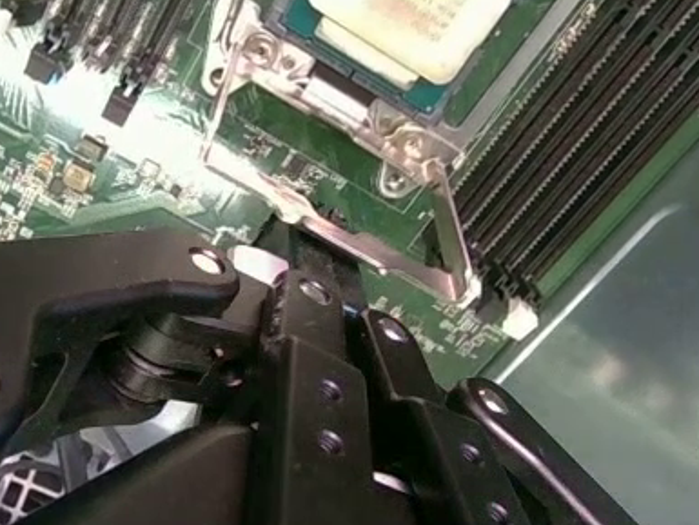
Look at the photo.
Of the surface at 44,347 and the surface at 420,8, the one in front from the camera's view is the surface at 44,347.
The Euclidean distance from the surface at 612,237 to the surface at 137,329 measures 0.155 metres.
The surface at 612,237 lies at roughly 0.216 metres from the camera.
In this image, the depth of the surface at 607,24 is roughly 0.188 metres.
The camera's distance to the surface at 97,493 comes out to 0.067 metres.
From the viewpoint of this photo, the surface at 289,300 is 0.117 metres away.
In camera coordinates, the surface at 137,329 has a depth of 0.105 metres.
